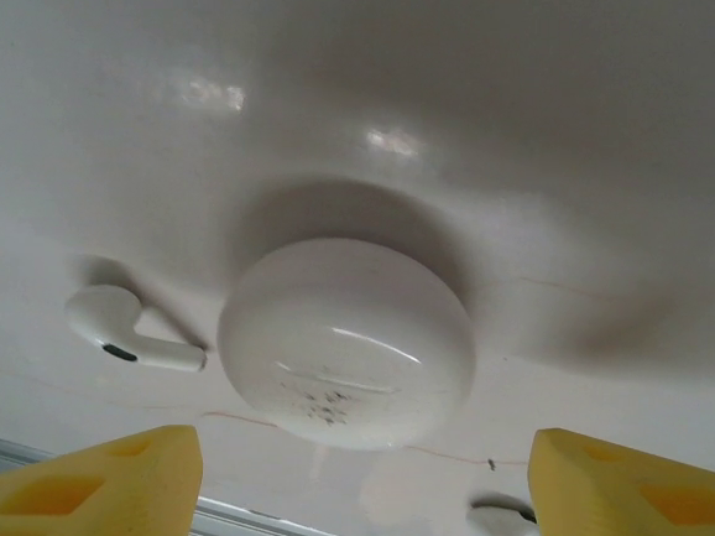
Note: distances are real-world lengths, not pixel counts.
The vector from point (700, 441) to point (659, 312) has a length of 4.4 centimetres.
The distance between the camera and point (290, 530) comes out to 19.1 centimetres.
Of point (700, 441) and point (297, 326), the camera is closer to point (297, 326).
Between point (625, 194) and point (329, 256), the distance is 4.7 centimetres.
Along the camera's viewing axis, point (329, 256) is 8.0 centimetres out.
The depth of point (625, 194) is 7.4 centimetres.
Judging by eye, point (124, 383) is 14.0 centimetres from the camera.
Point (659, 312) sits 8.7 centimetres from the camera.
